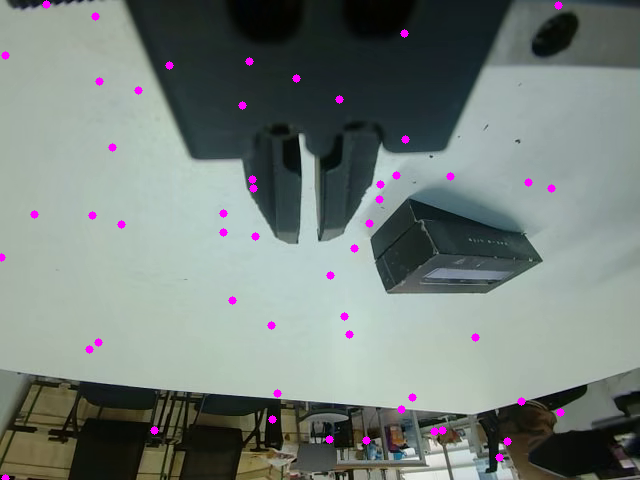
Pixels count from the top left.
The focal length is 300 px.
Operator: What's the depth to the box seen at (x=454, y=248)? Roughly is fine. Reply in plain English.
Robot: That's 180 mm.
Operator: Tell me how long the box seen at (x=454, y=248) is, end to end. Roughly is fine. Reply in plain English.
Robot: Roughly 121 mm at its longest.
